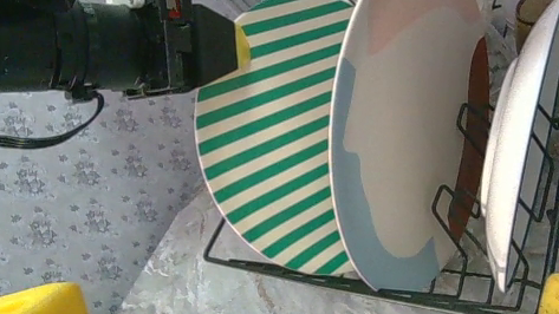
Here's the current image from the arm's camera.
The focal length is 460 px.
If one arm comes in from the left edge of the photo and another from the right, which arm is farther from the smaller white plate located at x=513, y=165, right or left? Answer: left
With x growing to the right, is centre_x minus the smaller white plate located at x=513, y=165's x greater than zero? Answer: no
